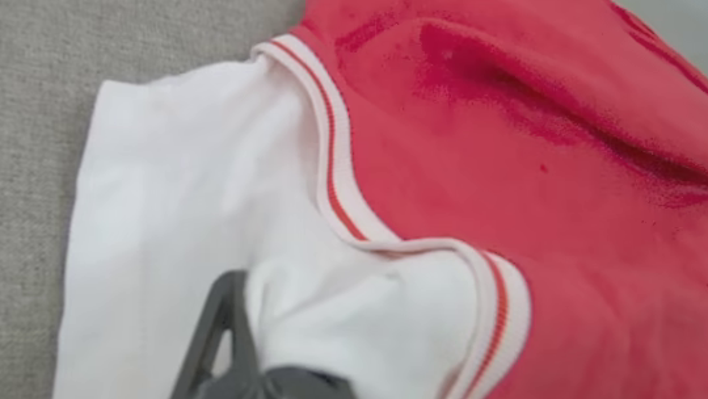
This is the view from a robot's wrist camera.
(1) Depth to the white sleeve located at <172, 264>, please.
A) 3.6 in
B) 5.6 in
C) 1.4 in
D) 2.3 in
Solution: B
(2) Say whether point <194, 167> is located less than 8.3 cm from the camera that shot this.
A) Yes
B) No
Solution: B
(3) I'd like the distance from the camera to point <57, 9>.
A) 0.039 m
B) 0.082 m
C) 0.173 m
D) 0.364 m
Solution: C
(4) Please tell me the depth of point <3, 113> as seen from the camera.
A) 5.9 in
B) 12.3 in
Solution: A
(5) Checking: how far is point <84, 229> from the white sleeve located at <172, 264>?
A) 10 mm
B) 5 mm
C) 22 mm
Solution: C
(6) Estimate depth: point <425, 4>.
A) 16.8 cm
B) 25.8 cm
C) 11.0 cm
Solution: B
